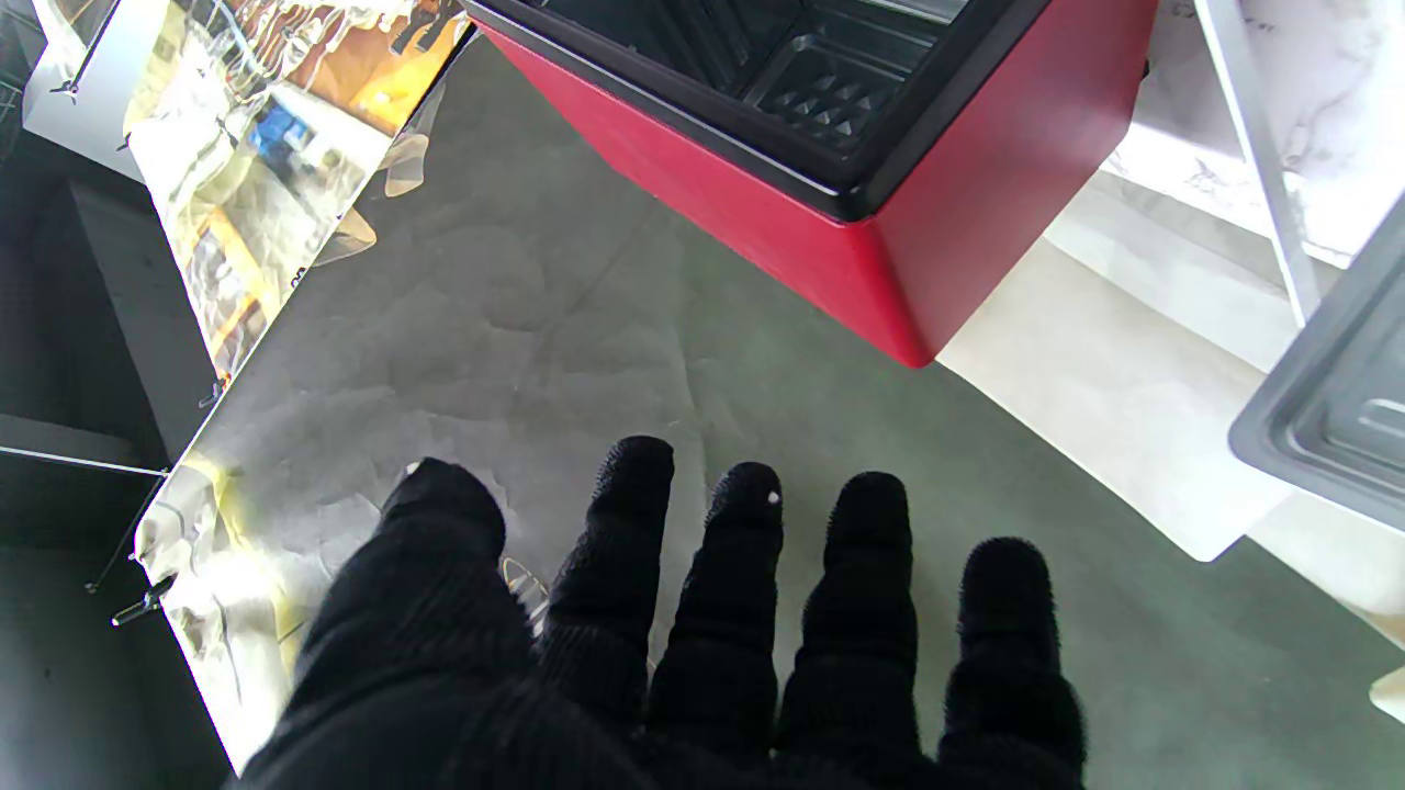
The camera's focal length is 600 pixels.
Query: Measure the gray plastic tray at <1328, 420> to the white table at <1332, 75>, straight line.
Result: 17.0cm
